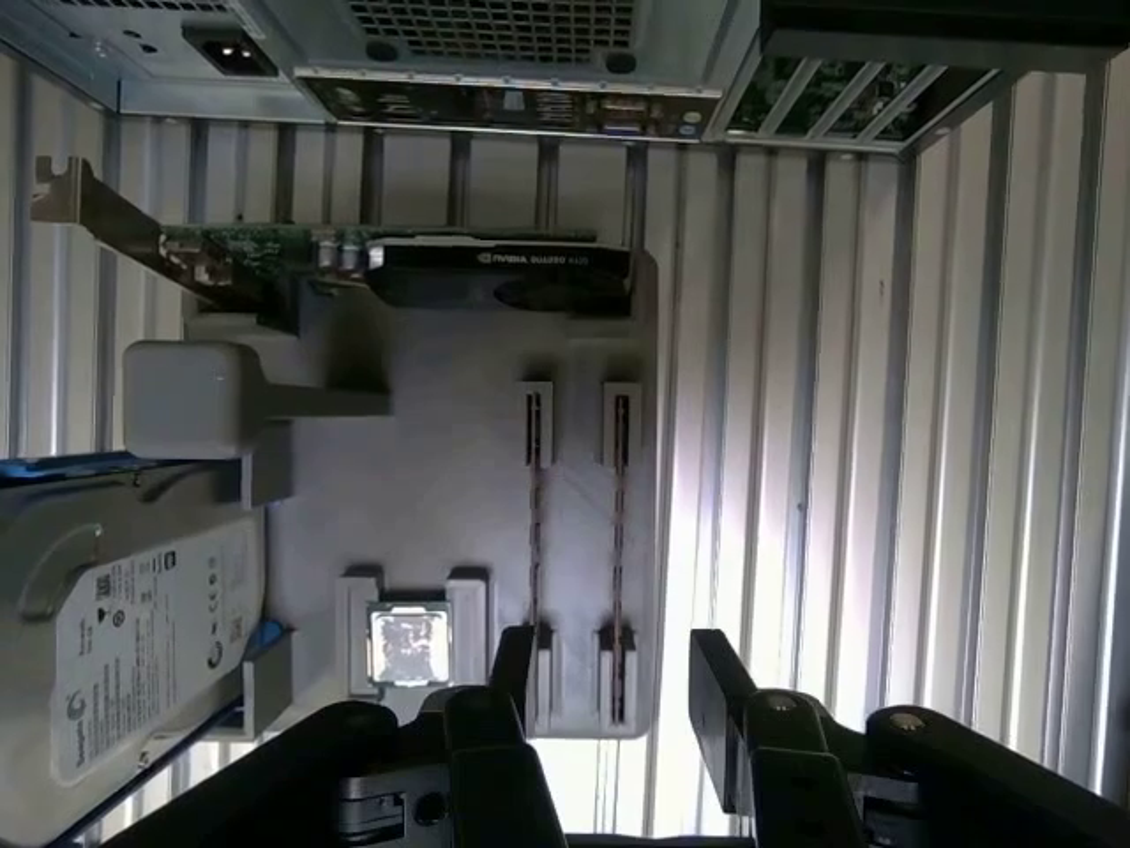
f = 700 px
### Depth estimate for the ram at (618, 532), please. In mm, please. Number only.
302

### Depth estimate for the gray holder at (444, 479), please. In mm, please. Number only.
304

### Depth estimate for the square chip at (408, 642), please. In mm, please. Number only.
296

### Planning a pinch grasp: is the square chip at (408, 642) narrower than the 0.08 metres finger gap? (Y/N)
Y

